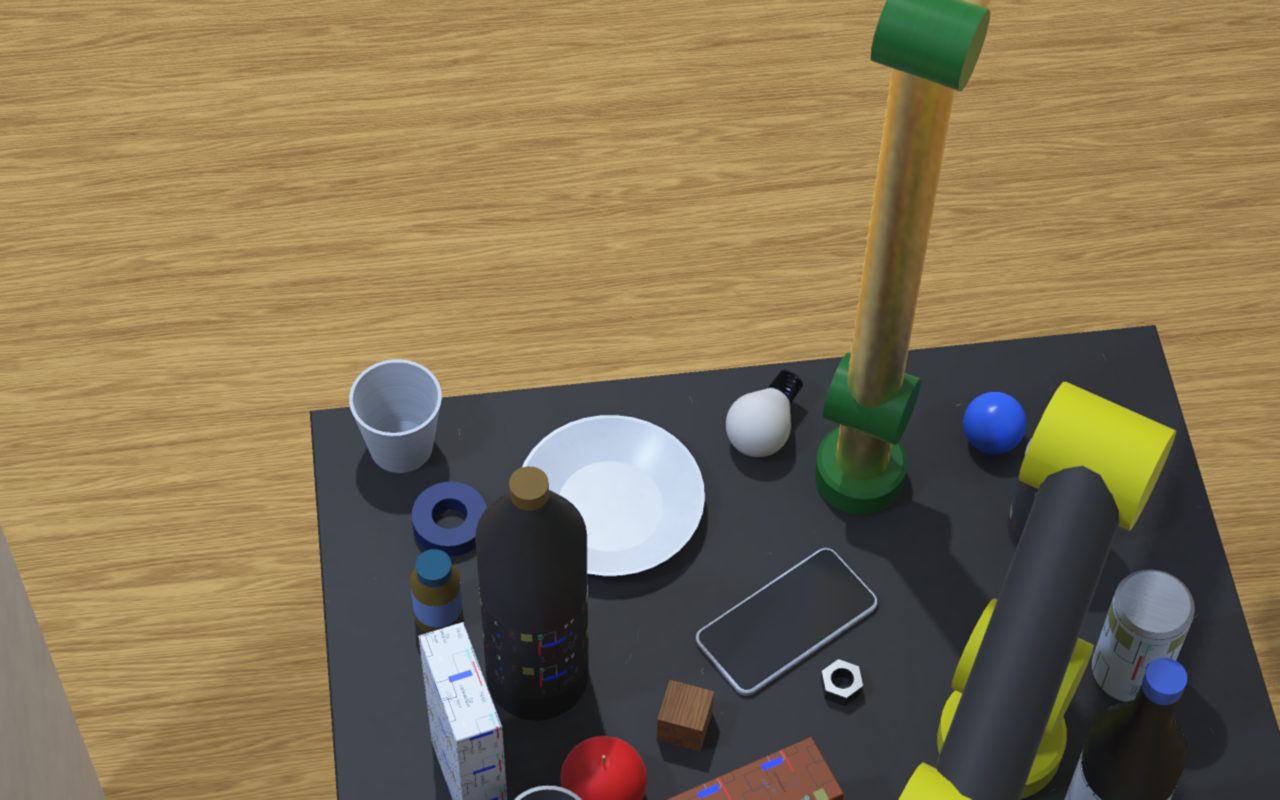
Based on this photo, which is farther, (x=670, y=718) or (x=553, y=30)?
(x=553, y=30)

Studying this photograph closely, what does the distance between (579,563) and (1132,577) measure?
0.473 metres

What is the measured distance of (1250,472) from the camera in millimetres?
3194

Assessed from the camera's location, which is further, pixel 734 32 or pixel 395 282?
pixel 734 32

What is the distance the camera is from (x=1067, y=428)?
1.779 meters

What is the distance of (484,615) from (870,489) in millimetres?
396

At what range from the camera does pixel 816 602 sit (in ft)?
7.150

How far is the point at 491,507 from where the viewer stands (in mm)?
1946

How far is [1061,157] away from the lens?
348.3 cm

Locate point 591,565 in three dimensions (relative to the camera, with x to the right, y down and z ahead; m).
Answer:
(-0.043, 0.145, 2.185)

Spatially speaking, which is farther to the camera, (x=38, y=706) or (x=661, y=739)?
(x=38, y=706)

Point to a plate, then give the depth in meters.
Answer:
[624,489], 2.247 meters

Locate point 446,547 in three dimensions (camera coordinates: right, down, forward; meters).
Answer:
(-0.171, 0.130, 2.196)

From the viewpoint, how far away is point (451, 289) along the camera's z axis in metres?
3.340

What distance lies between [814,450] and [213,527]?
1104mm

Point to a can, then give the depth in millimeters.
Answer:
(1141, 630), 2040 millimeters

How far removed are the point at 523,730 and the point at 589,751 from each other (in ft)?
0.324

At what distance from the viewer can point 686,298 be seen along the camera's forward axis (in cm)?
333.7

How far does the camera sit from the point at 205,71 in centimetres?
355.0
